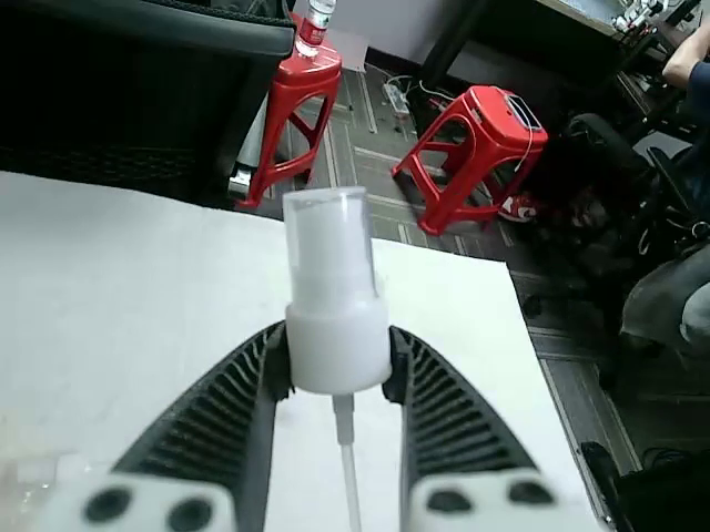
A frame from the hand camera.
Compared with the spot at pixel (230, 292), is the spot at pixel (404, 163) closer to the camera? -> no
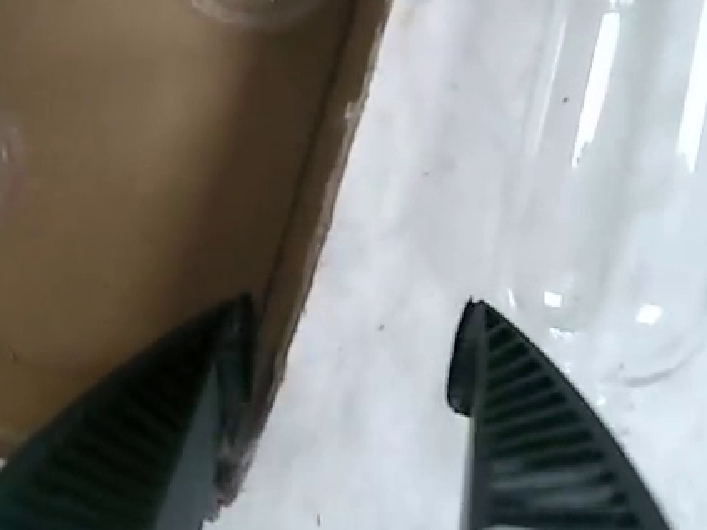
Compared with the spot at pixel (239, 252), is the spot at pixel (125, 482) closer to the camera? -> yes
